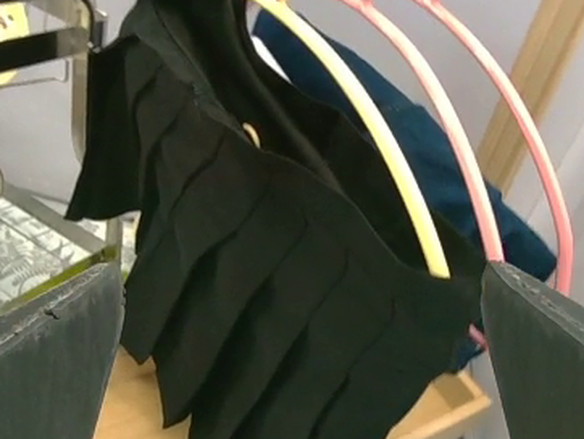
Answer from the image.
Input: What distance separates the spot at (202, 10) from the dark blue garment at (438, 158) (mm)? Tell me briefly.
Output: They're about 207 millimeters apart.
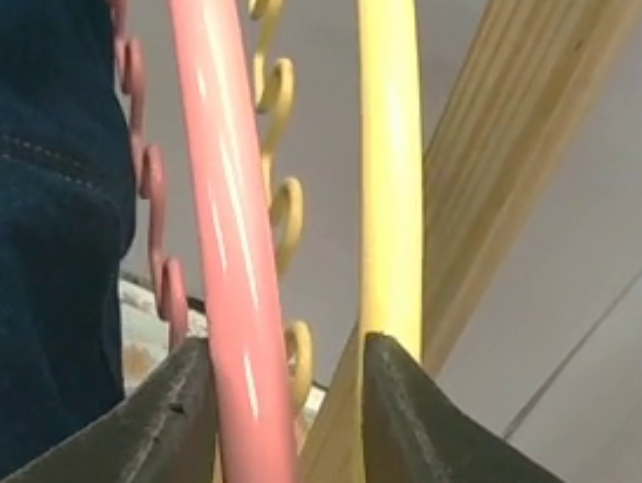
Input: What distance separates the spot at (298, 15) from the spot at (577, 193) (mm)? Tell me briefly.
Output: They're about 183 millimeters apart.
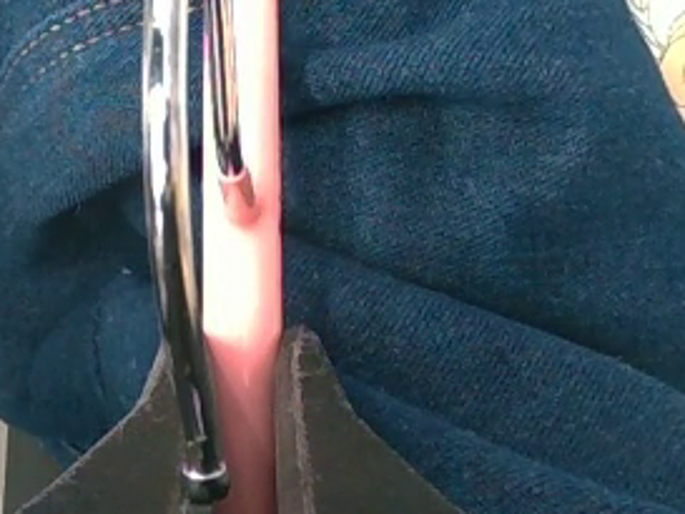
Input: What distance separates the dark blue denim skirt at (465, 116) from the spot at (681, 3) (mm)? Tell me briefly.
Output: They're about 76 millimeters apart.
